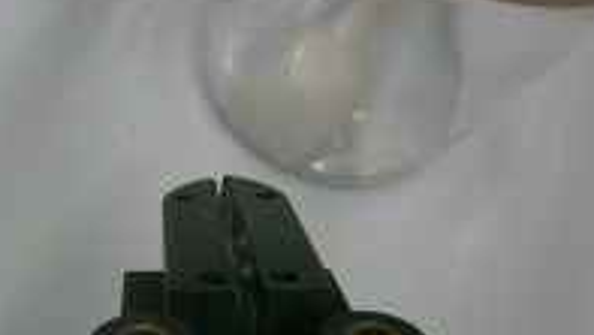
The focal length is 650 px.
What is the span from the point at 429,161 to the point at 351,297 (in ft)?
0.141

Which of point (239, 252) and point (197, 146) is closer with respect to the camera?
point (239, 252)

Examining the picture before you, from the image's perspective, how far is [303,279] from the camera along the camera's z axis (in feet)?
0.277

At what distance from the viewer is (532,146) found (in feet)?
0.668

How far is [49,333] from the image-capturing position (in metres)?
0.140

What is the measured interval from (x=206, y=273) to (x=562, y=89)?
0.162 metres

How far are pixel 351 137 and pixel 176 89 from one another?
0.048 meters

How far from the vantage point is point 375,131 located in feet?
0.539

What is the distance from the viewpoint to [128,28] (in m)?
0.179

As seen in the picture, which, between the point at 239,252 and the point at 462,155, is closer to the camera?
the point at 239,252

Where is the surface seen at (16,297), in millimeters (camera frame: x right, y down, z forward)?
(-65, 30, 141)

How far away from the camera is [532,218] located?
193 millimetres

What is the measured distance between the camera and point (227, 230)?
0.333 feet

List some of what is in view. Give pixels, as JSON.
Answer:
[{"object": "glass jar", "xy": [342, 76]}]

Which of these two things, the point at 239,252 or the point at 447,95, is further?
the point at 447,95

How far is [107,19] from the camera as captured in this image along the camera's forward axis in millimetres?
178

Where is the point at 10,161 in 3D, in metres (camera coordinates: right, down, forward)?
(-0.071, -0.002, 0.153)
